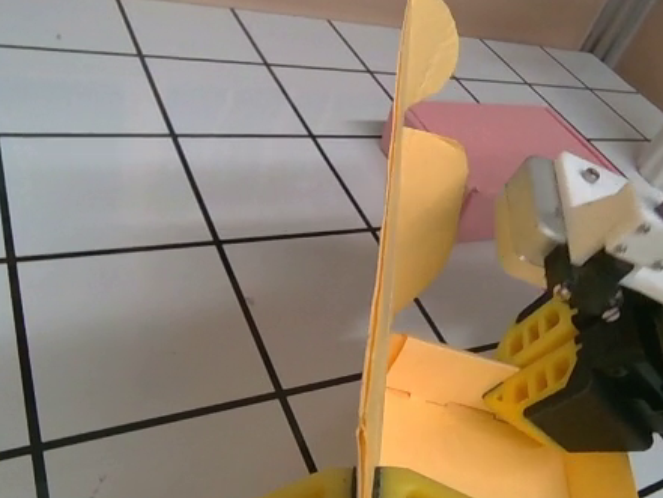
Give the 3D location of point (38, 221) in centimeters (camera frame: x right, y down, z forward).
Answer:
(-14.7, -1.3, 30.5)

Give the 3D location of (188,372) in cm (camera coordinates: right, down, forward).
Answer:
(-6.3, 5.5, 26.4)

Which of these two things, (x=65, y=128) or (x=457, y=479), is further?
(x=65, y=128)

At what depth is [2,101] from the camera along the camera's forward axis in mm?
367

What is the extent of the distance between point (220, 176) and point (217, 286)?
0.092m

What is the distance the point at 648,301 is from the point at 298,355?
15.6 cm

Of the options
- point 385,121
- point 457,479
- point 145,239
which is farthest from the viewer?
point 385,121

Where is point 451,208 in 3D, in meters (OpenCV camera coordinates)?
(0.049, -0.016, 0.243)

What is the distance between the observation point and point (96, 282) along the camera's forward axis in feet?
0.941

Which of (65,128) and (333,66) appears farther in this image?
(333,66)

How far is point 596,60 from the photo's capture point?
771 millimetres

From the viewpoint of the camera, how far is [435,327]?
328mm

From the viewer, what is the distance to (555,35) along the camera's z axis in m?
0.785

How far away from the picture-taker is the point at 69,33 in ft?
1.462

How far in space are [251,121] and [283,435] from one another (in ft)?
0.807

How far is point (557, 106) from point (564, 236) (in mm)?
485

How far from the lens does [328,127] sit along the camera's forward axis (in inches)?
17.81

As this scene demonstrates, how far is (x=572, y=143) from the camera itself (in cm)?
45.6

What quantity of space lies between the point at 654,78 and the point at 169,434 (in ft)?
2.546

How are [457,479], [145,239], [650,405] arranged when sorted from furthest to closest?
[145,239] → [457,479] → [650,405]

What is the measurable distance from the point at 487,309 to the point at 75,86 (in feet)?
0.983

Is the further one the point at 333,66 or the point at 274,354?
the point at 333,66

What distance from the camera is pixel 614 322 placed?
0.215 meters
